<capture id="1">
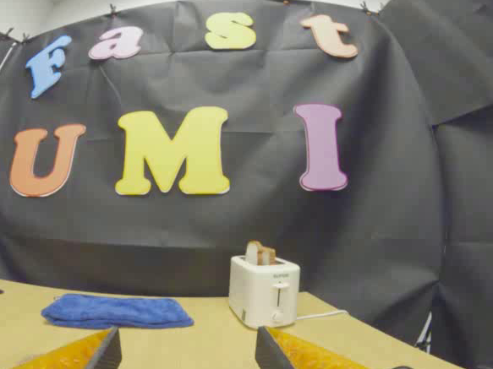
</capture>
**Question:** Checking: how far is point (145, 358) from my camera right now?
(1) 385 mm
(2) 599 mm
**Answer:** 1

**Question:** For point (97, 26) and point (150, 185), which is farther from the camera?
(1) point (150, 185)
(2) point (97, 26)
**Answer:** 2

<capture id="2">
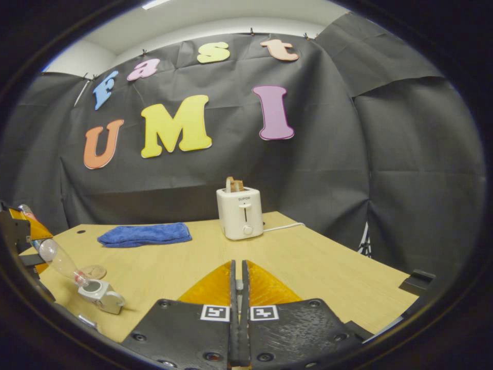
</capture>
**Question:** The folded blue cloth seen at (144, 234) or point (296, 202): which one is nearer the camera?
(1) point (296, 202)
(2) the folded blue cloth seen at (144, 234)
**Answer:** 2

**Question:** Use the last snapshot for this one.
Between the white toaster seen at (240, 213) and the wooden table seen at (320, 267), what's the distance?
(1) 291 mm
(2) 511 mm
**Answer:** 1

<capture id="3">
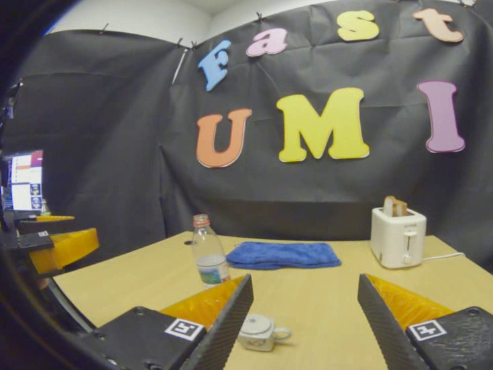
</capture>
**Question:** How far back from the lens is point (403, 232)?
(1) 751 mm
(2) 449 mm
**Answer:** 2

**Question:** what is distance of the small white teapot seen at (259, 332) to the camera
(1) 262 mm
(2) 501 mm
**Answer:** 1

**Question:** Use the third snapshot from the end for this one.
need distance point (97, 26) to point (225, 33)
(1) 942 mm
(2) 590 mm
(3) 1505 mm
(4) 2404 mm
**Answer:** 2

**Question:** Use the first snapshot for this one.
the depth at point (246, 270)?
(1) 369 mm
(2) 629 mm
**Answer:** 2

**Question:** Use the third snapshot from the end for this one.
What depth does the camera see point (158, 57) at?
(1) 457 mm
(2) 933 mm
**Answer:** 2

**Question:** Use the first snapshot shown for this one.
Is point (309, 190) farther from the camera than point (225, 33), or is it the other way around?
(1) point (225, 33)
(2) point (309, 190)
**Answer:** 1

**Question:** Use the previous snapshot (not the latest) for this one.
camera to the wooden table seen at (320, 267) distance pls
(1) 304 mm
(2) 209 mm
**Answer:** 1

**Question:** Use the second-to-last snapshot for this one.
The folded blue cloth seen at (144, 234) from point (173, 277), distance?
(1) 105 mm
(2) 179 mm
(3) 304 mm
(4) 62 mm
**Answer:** 3

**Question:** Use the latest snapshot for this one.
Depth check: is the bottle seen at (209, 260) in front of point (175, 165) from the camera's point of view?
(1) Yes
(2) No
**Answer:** 1

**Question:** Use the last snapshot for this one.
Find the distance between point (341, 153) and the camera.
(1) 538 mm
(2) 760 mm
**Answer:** 2

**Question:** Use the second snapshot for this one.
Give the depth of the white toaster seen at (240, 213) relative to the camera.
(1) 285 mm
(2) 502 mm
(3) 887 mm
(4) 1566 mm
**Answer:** 2

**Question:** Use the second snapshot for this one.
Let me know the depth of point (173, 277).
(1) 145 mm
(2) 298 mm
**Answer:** 2

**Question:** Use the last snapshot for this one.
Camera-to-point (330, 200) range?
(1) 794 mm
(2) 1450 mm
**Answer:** 1

